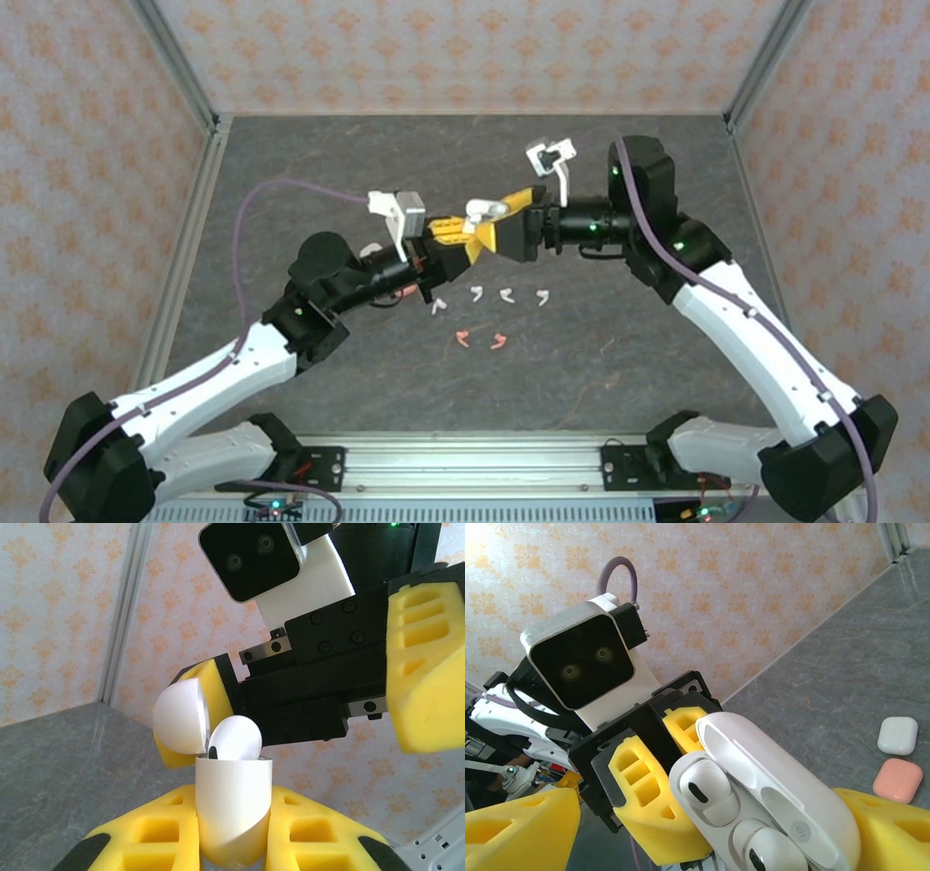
Distance (the charging case seen at column 785, row 813, the spot at pixel column 703, row 540): 26.2 inches.
real distance the pink case seen at column 897, row 778 to the white case seen at column 897, row 735: 2.6 inches.
depth at the white case seen at column 897, row 735: 15.6 inches.
